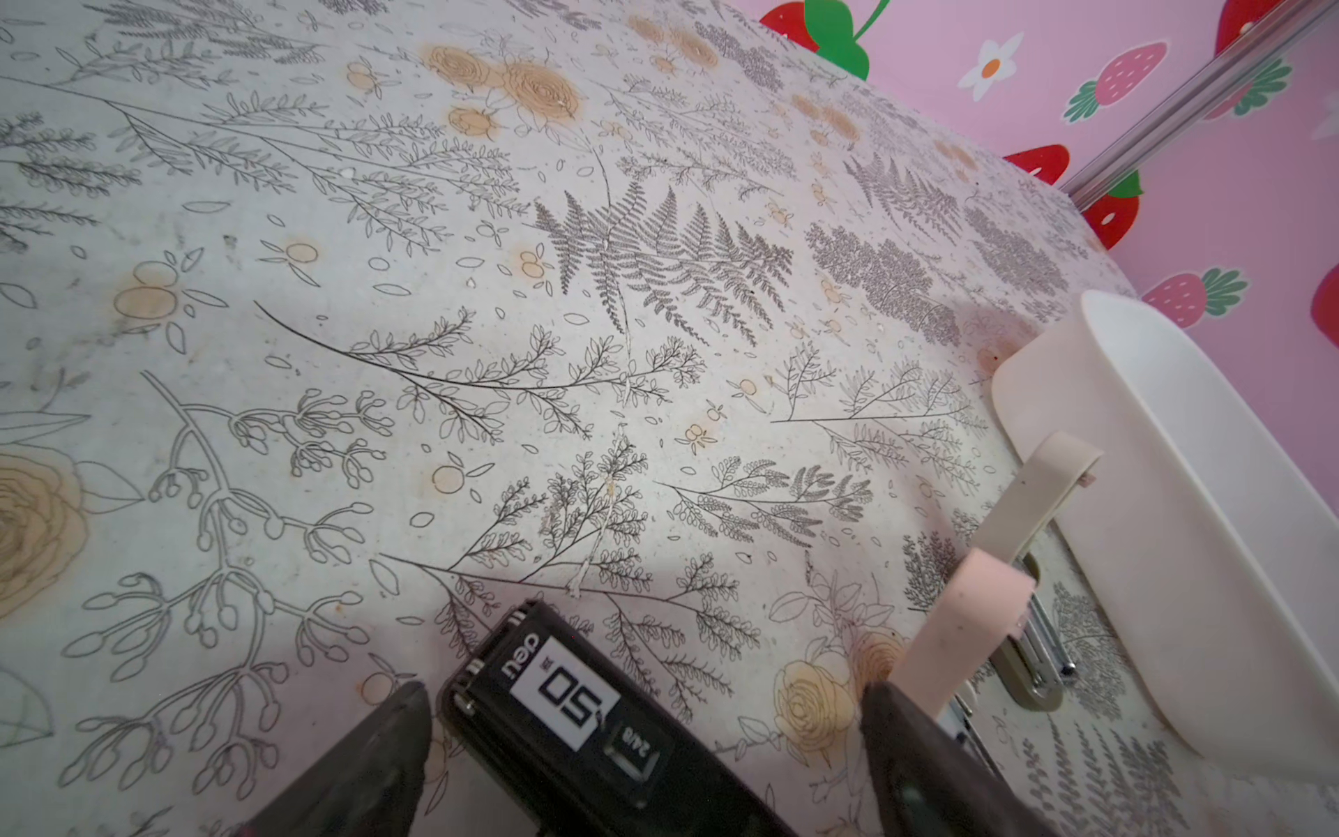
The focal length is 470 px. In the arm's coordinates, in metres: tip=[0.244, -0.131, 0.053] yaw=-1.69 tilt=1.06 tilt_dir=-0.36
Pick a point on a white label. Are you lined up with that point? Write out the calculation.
White label: at (572, 710)
Where the gripper would land if lowered vertically: (621, 713)
Error right in the image ≈ -0.010 m
Error up in the image ≈ 0.001 m
Image right, in the arm's axes = (cos(yaw), sin(yaw)) = (cos(-1.69), sin(-1.69)) = (-0.119, -0.993)
Image up, in the arm's axes = (-sin(yaw), cos(yaw)) = (0.993, -0.119)
Move = error right * image right + error up * image up = -0.010 * (-0.119, -0.993) + 0.001 * (0.993, -0.119) = (0.002, 0.010) m
Target = tip + move = (0.244, -0.131) + (0.002, 0.010) = (0.246, -0.121) m
Length of the move = sqrt(0.002^2 + 0.010^2) = 0.010 m
Lined up (within 0.02 m)? 0.010 < 0.02, so yes
